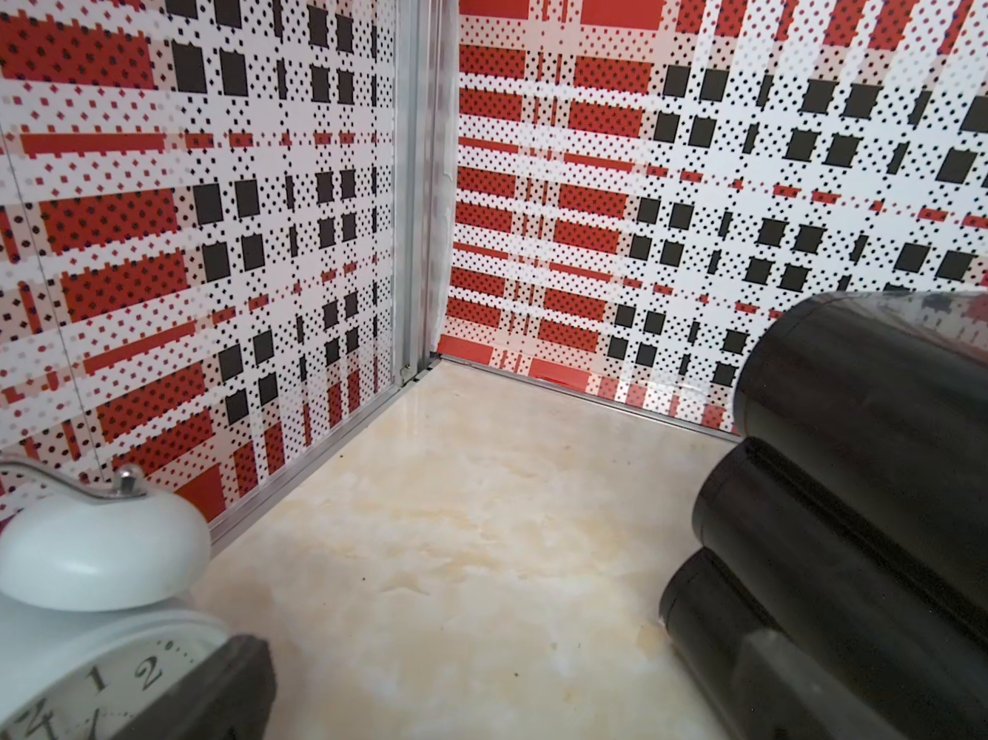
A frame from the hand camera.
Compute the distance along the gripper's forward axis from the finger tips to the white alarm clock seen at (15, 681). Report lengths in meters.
0.009m.
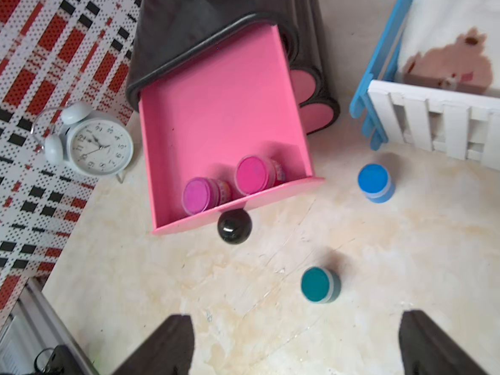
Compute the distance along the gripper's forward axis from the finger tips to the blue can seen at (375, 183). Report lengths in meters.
0.198m.
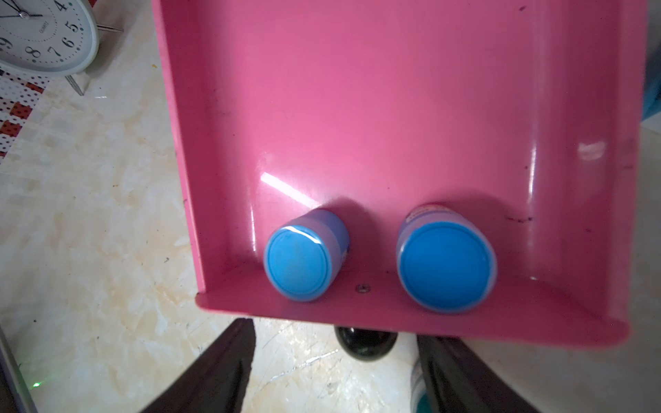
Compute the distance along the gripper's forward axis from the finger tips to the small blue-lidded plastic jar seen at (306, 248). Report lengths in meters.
0.016m.
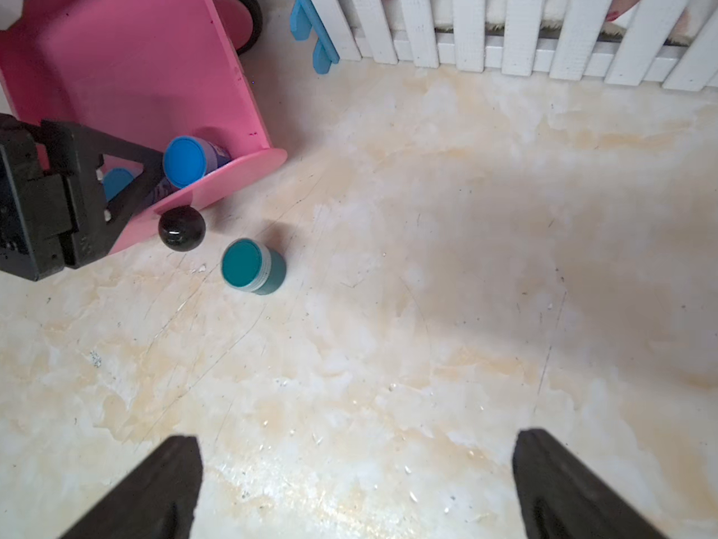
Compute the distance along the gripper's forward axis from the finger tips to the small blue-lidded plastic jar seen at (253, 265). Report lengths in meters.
0.158m.
